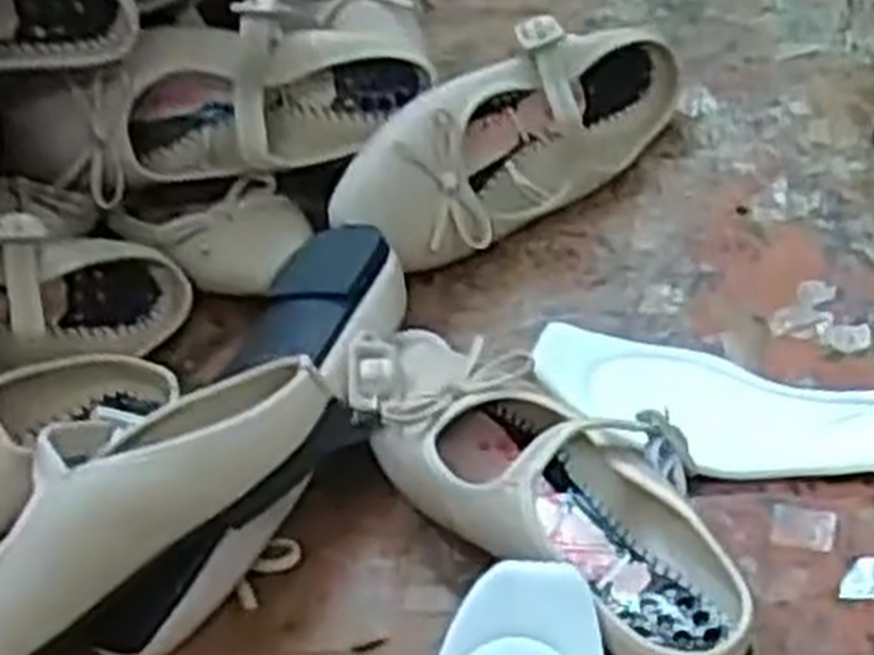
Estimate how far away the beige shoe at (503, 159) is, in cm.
68.0
